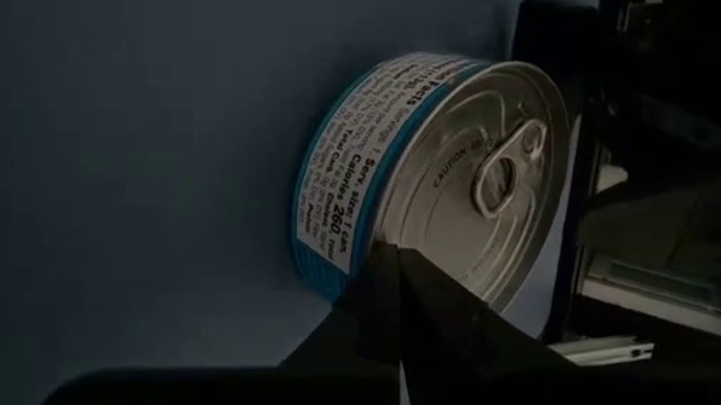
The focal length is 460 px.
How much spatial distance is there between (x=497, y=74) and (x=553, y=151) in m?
0.05

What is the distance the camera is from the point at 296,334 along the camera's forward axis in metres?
0.14

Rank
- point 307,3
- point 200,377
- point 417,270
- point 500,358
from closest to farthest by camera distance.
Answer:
point 200,377
point 500,358
point 417,270
point 307,3

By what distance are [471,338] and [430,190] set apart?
0.203 feet

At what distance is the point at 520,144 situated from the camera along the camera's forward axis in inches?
5.56

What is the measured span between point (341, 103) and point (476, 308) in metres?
0.07

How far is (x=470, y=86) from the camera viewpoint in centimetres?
11.6

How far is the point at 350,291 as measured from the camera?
79mm

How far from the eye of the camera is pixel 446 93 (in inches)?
4.41

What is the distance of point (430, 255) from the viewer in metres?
0.13

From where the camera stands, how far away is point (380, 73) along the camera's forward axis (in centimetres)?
12.5

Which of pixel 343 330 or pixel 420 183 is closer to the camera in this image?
pixel 343 330

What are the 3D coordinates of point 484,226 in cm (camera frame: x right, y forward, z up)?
(3.9, 14.5, -0.7)

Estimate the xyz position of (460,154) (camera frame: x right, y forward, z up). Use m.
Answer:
(0.027, 0.126, 0.013)

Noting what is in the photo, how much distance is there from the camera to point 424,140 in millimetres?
113

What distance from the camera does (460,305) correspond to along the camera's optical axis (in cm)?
7.4

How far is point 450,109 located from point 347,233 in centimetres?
4.0

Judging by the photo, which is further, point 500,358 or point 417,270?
point 417,270

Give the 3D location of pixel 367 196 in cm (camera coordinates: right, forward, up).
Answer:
(0.2, 10.9, 0.2)

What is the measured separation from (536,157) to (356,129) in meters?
0.07

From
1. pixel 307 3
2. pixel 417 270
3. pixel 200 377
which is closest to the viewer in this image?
pixel 200 377

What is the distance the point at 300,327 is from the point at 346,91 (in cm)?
7.1

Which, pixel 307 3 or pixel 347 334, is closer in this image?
pixel 347 334
